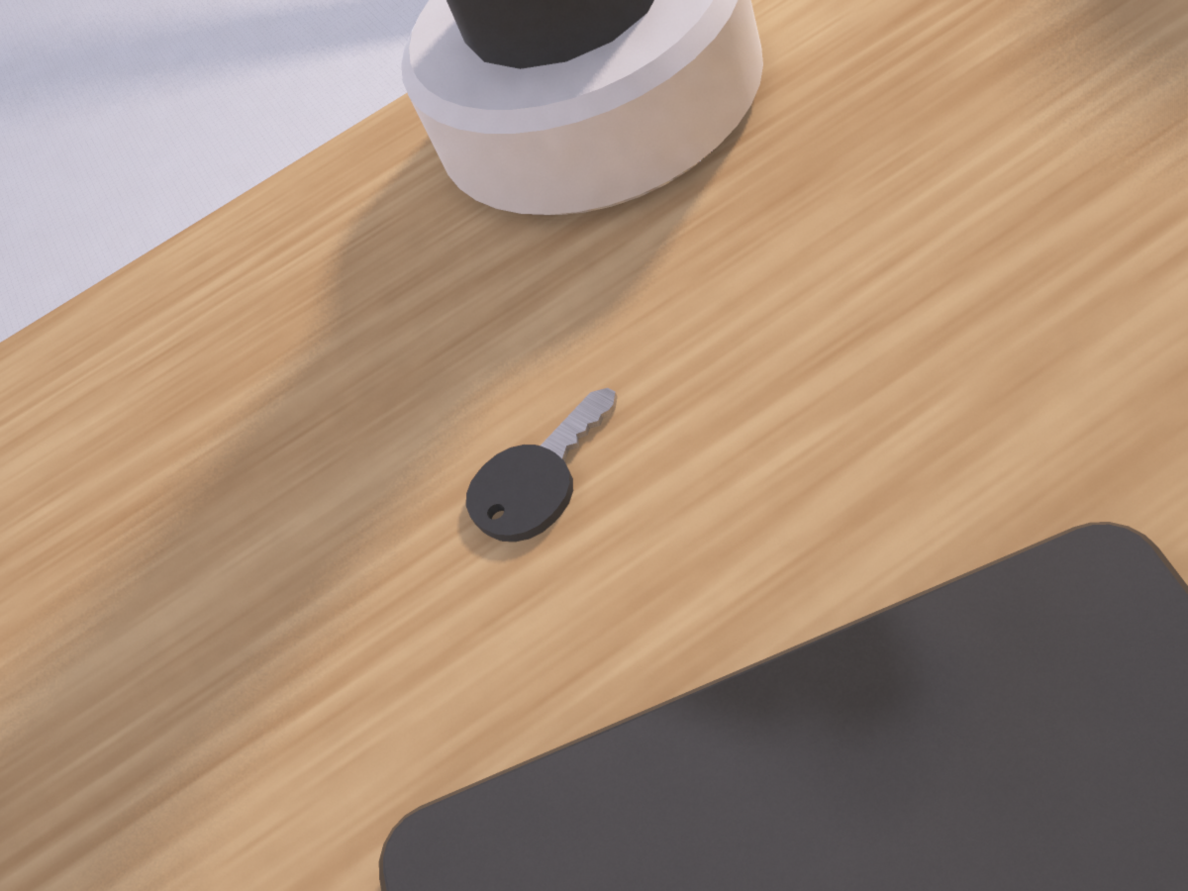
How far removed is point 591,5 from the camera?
294mm

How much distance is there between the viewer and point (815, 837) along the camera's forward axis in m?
0.199

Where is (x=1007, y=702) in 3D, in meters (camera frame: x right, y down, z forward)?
(0.068, 0.042, 0.203)

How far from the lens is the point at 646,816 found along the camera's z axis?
0.209 metres

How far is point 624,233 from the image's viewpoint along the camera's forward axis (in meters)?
0.312

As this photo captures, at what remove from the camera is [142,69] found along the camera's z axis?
2286mm

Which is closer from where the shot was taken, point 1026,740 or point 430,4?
point 1026,740

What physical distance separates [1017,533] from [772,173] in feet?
0.397

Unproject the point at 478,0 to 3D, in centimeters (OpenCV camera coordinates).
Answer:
(-2.8, -10.7, 29.5)

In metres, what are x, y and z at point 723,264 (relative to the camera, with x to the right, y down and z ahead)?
(0.031, -0.043, 0.295)

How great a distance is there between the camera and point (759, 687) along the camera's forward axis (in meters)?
0.217

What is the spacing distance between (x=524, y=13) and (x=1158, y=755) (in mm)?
211

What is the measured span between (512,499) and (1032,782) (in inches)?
4.76

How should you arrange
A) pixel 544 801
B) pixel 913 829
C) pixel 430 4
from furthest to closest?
pixel 430 4, pixel 544 801, pixel 913 829

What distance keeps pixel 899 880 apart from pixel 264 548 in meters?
0.160

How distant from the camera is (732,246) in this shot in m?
0.298

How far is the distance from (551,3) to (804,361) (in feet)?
0.345

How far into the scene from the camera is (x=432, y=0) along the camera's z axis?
34.0 cm

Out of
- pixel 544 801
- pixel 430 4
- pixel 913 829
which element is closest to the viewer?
pixel 913 829

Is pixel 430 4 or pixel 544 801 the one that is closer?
pixel 544 801

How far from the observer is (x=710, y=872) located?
0.658 ft

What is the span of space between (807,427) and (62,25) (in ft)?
8.692
